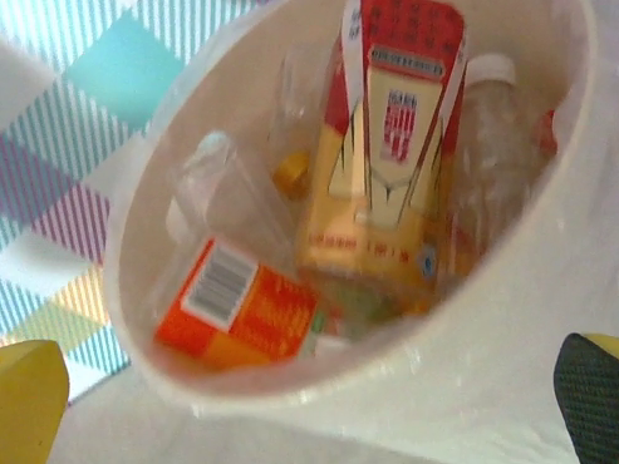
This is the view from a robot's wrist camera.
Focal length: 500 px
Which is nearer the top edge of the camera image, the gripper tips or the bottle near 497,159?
The bottle near 497,159 is nearer the top of the camera image than the gripper tips.
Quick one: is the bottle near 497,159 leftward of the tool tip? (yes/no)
No
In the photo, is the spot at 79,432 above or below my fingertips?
The spot at 79,432 appears below the fingertips in the photo.
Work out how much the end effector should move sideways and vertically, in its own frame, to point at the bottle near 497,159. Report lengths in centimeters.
It's 9.3 centimeters to the right and 2.6 centimeters down in the gripper's frame.
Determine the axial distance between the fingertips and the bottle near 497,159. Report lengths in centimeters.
About 15.2 centimeters along the axis.
